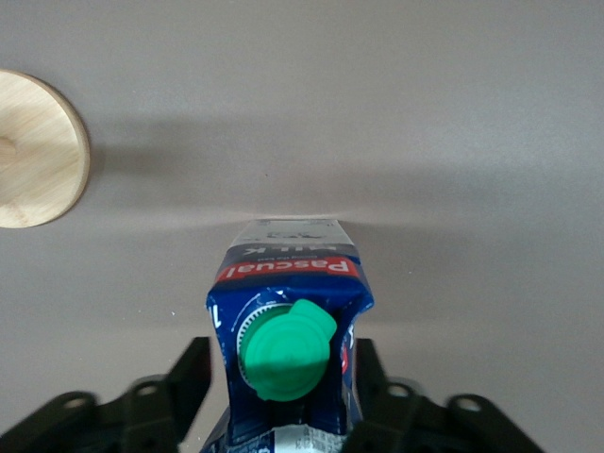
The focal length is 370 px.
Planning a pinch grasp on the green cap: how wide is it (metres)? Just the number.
0.030
